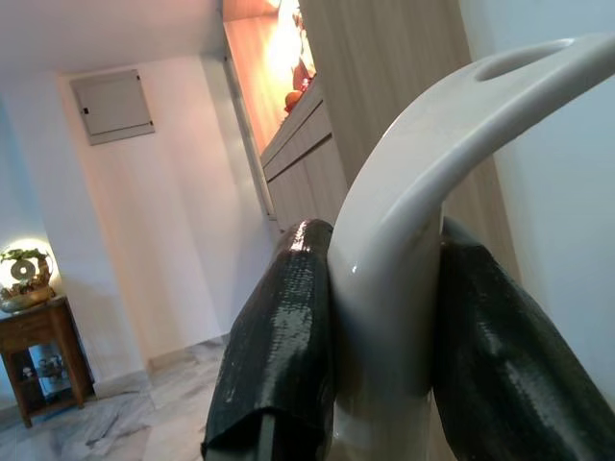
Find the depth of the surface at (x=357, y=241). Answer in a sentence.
Measured from the camera, the surface at (x=357, y=241) is 6.4 cm away.
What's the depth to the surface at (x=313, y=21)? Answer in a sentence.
The surface at (x=313, y=21) has a depth from the camera of 94.2 cm.
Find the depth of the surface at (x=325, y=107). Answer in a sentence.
From the lens, the surface at (x=325, y=107) is about 97.8 cm away.
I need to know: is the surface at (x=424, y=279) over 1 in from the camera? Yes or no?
yes
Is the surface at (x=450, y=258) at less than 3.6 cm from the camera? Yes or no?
no
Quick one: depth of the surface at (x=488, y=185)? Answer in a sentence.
Seen from the camera, the surface at (x=488, y=185) lies at a depth of 106.3 cm.
